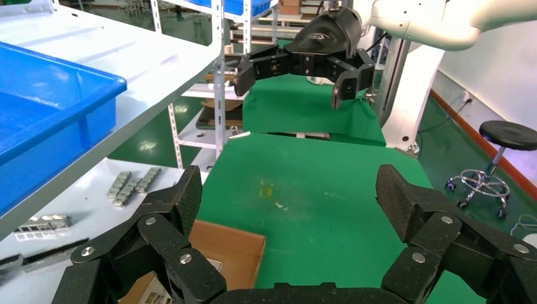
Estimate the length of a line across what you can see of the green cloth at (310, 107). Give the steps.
Real span ≈ 64.4 cm
Endpoints: (244, 100), (374, 114)
Span in pixels = √((374 − 244)² + (114 − 100)²) = 131 px
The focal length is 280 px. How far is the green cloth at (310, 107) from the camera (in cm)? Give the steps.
Depth = focal length × real span ÷ span in pixels = 280 × 64.4 ÷ 131 = 137.6 cm
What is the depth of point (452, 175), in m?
2.26
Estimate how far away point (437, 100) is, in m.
3.52
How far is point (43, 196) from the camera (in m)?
0.28
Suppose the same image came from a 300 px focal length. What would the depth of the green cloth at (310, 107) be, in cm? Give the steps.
Depth = focal length × real span ÷ span in pixels = 300 × 64.4 ÷ 131 = 147.5 cm
